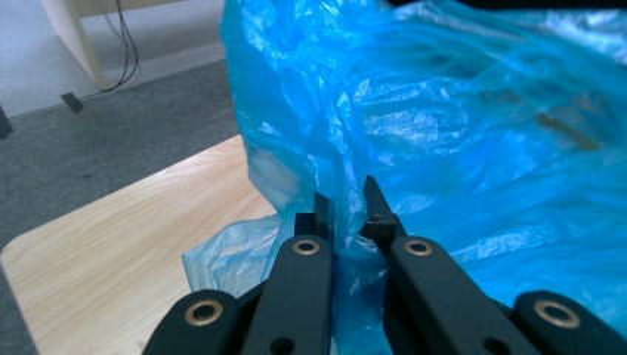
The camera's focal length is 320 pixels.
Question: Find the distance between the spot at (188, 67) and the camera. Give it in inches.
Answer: Around 67.9 in.

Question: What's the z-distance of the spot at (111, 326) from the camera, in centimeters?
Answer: Around 34.1 cm.

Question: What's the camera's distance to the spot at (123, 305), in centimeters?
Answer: Around 35.6 cm.

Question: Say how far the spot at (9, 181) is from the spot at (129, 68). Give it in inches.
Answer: Around 30.2 in.

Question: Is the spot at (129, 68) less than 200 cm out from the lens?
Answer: Yes.

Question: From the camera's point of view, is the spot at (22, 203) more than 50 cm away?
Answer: Yes.

